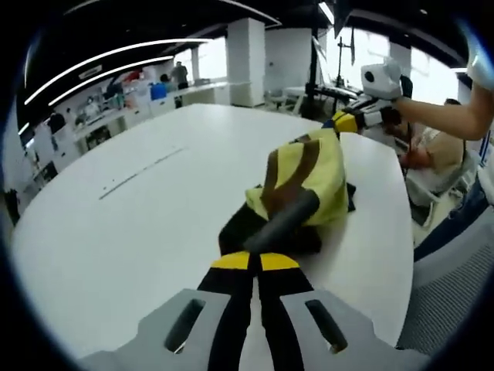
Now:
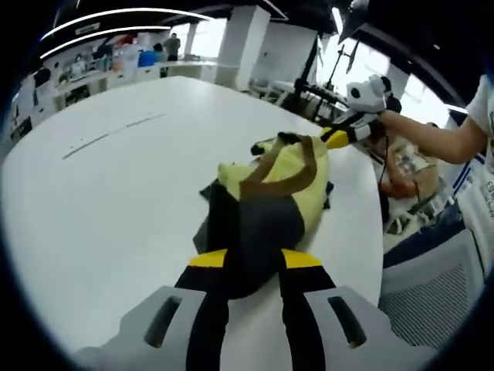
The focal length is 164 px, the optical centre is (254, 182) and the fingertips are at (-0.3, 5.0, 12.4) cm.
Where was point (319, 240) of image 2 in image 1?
[346, 245]
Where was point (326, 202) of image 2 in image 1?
[350, 204]
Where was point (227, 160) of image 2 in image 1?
[251, 185]
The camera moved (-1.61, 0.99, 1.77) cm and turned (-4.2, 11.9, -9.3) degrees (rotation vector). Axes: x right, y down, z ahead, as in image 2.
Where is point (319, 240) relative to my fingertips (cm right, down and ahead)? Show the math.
In image 1: (346, 245)
Lens distortion: too large to triangulate
Estimated depth ≈ 19.5 cm
Right of the camera ≈ 8.6 cm
Down from the camera ≈ 7.6 cm
From the fingertips = (right, down, depth) - fingertips = (8.6, 7.6, 19.5) - (-0.3, 5.0, 12.4) = (8.9, 2.6, 7.1) cm
Between the fingers? no
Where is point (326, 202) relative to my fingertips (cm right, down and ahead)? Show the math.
In image 1: (350, 204)
Lens distortion: too large to triangulate
Estimated depth ≈ 24.8 cm
Right of the camera ≈ 11.9 cm
Down from the camera ≈ 3.1 cm
From the fingertips = (right, down, depth) - fingertips = (11.9, 3.1, 24.8) - (-0.3, 5.0, 12.4) = (12.2, -1.9, 12.4) cm
Between the fingers? no
